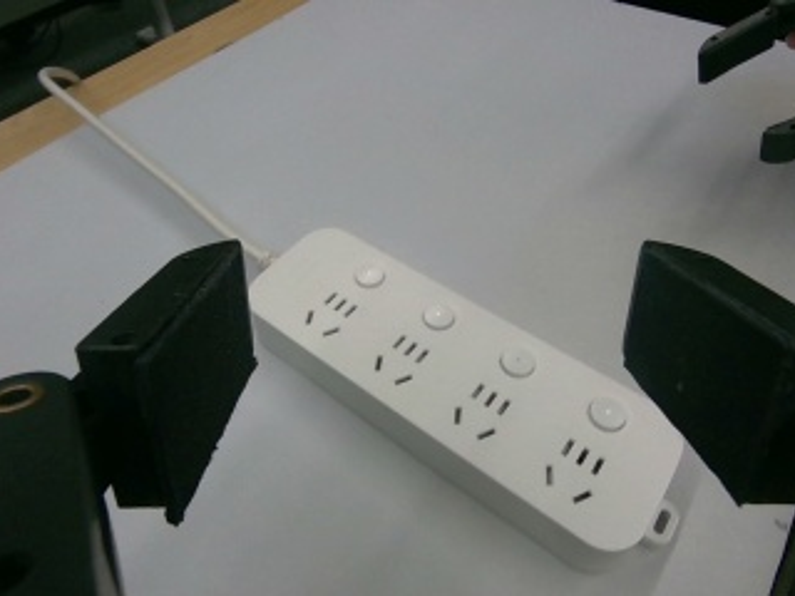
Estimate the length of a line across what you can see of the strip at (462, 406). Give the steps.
Physical span ≈ 7.1 cm
Opposite edges: (425, 459), (517, 329)
Span in pixels = sqrt((517 - 425)^2 + (459 - 329)^2) = 159 px
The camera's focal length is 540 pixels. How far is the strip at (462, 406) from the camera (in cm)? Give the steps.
Distance from the camera = focal length * physical span / span in pixels = 540 * 7.1 / 159 = 24.1 cm
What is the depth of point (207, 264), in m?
0.095
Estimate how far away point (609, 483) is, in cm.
20.4
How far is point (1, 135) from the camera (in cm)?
42.4
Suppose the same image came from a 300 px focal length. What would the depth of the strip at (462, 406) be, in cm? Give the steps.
Distance from the camera = focal length * physical span / span in pixels = 300 * 7.1 / 159 = 13.4 cm
